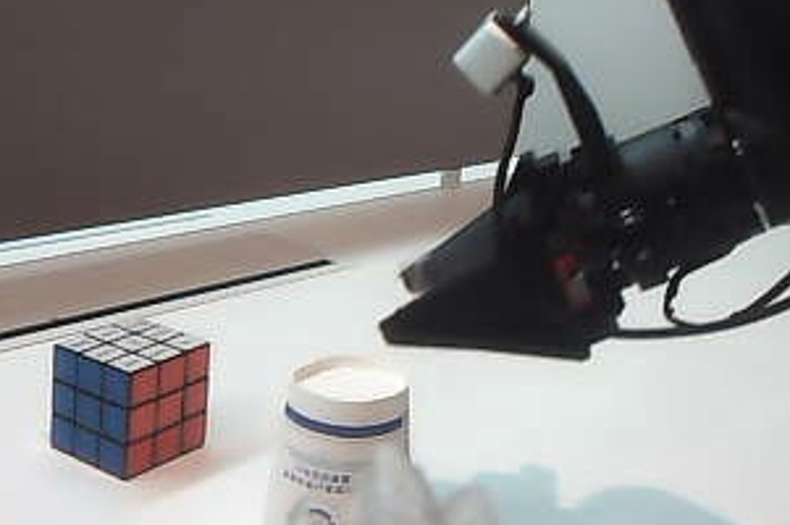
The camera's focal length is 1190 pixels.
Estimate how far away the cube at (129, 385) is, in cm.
62.2
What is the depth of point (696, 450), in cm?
69.9
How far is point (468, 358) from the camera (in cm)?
81.0
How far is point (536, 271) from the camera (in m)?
0.457
